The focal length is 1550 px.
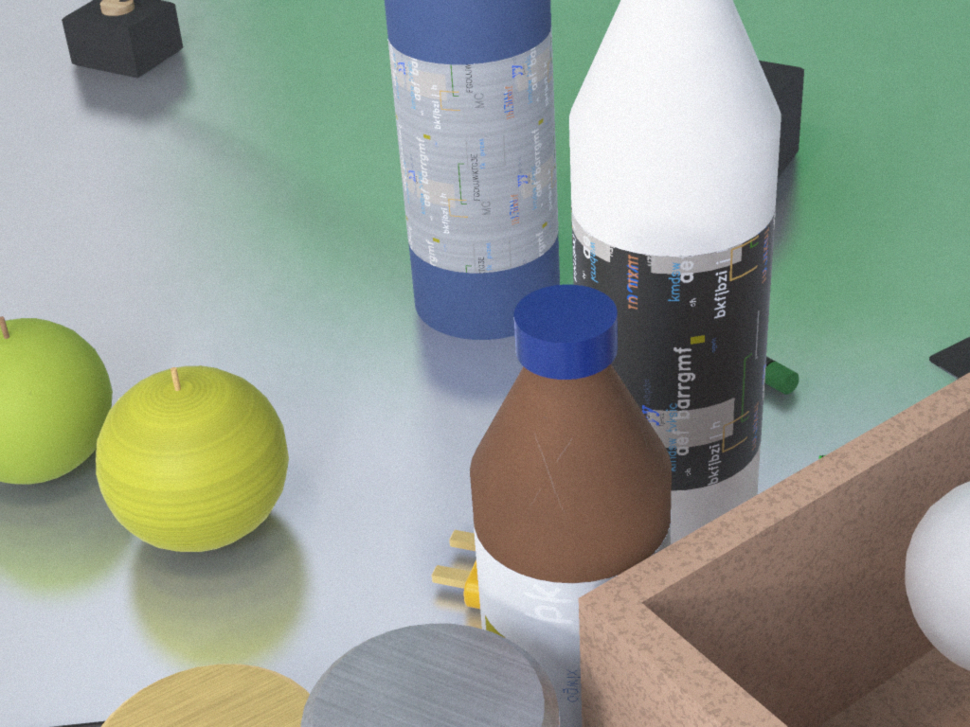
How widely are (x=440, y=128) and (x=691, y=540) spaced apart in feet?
0.971

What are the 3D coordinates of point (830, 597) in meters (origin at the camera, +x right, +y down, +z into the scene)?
(0.116, 0.079, 0.522)

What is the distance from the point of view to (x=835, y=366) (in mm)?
741

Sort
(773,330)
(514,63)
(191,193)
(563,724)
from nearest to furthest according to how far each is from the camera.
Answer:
(563,724) < (514,63) < (773,330) < (191,193)

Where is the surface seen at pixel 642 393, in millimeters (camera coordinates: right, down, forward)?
(60, 11, 589)

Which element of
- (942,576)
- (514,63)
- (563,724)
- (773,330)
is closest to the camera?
(942,576)

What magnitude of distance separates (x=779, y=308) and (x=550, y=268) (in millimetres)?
118

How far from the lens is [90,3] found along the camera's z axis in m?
1.061

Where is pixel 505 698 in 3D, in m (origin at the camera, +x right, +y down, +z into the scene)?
(0.006, 0.095, 0.441)

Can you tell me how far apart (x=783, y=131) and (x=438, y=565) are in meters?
0.371

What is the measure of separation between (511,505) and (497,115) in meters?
0.286

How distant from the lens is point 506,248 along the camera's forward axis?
29.34 inches

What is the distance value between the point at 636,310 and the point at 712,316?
28 millimetres

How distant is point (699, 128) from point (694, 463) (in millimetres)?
144

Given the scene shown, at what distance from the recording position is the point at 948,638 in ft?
1.539

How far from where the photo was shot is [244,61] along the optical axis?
3.468ft

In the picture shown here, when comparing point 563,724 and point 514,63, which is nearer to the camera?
point 563,724

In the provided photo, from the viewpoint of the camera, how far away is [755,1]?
3.573 ft

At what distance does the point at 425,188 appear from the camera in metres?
0.734

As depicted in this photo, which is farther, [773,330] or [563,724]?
[773,330]

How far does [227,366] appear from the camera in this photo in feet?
2.522

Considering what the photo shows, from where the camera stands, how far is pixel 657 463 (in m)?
0.471

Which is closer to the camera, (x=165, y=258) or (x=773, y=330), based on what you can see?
(x=773, y=330)
